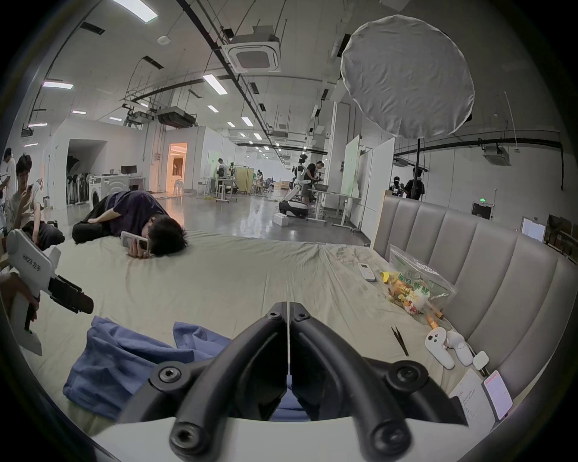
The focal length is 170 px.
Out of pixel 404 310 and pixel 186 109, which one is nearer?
pixel 404 310

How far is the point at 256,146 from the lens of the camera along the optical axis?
666.9 cm

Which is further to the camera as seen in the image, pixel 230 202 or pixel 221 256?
pixel 230 202

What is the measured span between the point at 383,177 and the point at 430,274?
2.585 meters

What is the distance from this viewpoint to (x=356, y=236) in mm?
3158

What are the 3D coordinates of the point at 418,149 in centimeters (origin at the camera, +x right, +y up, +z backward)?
(103.8, 65.1, -101.1)

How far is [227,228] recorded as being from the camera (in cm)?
283.9

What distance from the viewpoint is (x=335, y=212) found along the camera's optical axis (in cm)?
516.4

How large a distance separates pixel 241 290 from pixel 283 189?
6617 millimetres

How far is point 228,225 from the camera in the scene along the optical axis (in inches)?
119.59

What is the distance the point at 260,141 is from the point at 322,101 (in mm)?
3212

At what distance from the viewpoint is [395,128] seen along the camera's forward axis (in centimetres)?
85.1

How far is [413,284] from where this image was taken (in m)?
0.403

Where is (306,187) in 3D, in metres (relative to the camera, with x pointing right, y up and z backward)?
(0.433, 1.065, -4.080)

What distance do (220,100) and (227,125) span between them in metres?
1.316

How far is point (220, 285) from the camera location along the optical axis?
1.655 feet

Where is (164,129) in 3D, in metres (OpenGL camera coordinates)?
(-5.577, 4.536, -5.377)

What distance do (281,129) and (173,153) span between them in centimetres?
499.3

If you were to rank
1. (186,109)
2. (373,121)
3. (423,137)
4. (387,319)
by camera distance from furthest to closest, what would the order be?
1. (186,109)
2. (373,121)
3. (423,137)
4. (387,319)

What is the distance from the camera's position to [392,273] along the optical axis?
1.627ft

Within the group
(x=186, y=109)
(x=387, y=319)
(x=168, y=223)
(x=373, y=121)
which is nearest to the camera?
(x=387, y=319)

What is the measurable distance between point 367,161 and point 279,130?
17.064 feet

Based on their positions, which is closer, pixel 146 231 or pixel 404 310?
pixel 404 310
